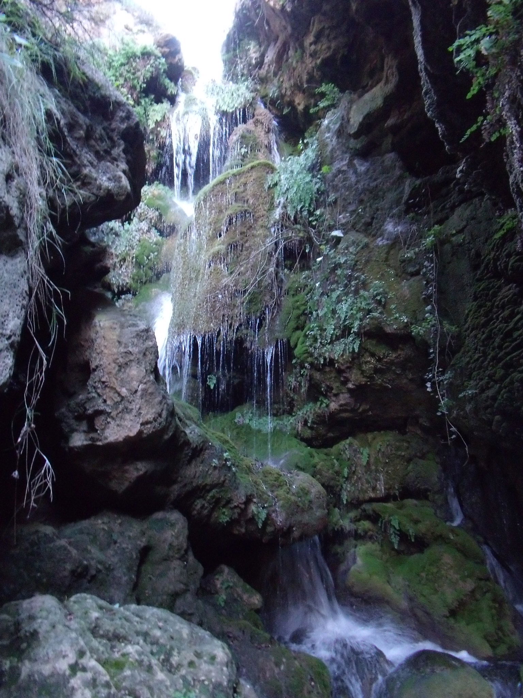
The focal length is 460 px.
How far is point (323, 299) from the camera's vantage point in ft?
26.0

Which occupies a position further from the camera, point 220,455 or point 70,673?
point 220,455

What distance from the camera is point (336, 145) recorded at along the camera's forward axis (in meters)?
8.95

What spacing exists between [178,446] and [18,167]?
9.80 feet

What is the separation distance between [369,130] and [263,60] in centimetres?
708

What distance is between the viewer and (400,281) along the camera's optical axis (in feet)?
23.0

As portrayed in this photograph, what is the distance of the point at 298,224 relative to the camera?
905 centimetres

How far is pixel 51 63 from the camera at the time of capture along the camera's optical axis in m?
4.18

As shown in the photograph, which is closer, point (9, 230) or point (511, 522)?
point (9, 230)

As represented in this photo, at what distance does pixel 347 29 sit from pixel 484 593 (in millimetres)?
9097

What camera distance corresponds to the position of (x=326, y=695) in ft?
13.9

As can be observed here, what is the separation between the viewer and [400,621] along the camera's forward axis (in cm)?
586

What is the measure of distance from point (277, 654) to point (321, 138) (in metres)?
8.97

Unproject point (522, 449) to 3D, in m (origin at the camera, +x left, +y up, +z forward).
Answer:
(-3.04, -1.17, 5.30)

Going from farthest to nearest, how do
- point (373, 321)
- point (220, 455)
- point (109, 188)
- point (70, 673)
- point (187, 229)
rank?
point (187, 229)
point (373, 321)
point (220, 455)
point (109, 188)
point (70, 673)

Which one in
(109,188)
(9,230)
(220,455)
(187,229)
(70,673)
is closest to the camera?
(70,673)

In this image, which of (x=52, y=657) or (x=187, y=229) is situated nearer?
(x=52, y=657)

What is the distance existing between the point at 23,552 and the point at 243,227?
7.06 metres

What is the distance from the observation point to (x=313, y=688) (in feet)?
13.8

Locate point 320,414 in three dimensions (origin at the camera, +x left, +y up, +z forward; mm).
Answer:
(-1023, -1135, 7844)

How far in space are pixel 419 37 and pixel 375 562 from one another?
21.3ft

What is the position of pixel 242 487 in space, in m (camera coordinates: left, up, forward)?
(0.23, -1.70, 5.59)

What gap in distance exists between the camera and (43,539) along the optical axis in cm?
394
